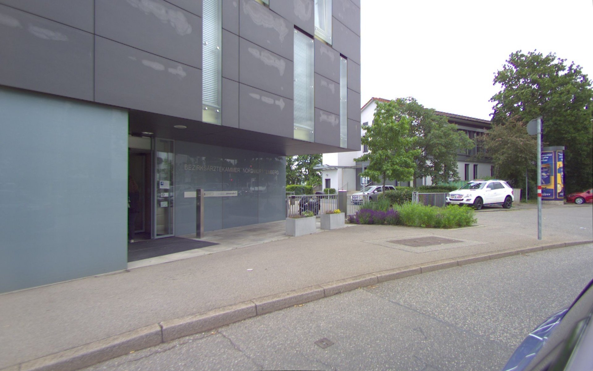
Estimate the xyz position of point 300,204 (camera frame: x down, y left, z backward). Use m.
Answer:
(1.02, -0.37, -14.15)

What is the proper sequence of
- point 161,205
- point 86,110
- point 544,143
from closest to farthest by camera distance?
1. point 86,110
2. point 161,205
3. point 544,143

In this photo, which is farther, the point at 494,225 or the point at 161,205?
the point at 494,225

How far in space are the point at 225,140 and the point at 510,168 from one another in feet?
80.3

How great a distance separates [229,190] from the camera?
10.8 m

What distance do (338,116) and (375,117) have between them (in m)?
3.60

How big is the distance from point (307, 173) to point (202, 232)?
50.0 meters

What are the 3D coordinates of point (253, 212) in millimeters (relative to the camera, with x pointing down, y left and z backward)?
(1148, 1509, -11825)

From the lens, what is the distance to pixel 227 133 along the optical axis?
321 inches

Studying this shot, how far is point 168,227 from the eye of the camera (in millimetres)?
9147

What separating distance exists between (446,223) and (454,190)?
31.4 ft

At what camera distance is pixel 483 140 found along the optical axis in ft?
85.2

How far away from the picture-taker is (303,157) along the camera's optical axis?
62.9 m

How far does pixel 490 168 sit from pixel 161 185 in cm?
3400

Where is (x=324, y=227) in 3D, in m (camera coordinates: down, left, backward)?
(1.50, -1.09, -10.46)

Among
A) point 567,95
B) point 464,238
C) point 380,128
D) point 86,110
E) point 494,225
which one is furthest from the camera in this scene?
point 567,95

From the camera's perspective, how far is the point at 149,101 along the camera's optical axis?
5.65 metres

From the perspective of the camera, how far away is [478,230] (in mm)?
9264

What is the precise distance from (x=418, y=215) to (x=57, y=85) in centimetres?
1087

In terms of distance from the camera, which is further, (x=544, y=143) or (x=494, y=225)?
(x=544, y=143)

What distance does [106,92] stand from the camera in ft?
16.7

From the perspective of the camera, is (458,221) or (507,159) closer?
(458,221)

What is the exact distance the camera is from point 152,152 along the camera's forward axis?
8.68 m
